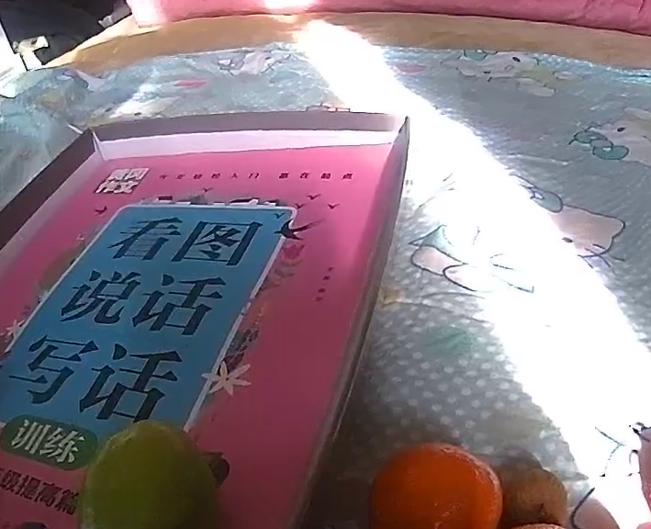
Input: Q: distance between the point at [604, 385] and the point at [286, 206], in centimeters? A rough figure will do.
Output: About 19 cm
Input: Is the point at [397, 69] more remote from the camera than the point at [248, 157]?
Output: Yes
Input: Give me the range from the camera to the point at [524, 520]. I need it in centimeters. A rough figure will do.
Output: About 16 cm
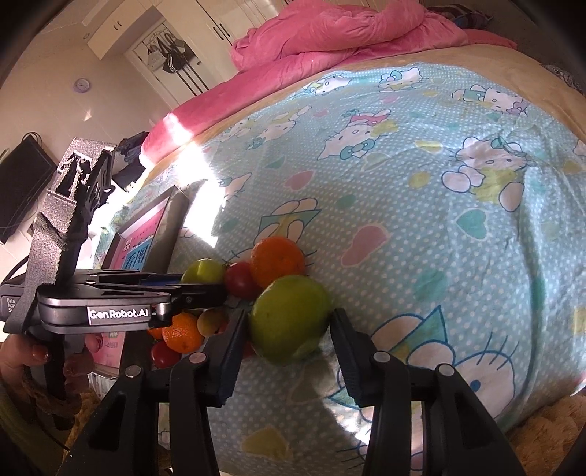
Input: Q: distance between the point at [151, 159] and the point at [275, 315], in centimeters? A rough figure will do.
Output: About 100 cm
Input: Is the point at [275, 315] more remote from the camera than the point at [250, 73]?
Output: No
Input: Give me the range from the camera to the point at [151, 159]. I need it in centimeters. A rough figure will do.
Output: About 77 cm
